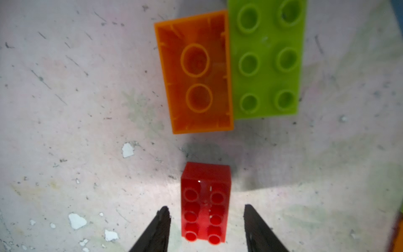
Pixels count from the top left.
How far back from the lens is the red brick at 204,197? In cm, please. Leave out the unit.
8.9
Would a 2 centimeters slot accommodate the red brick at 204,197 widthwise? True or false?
False
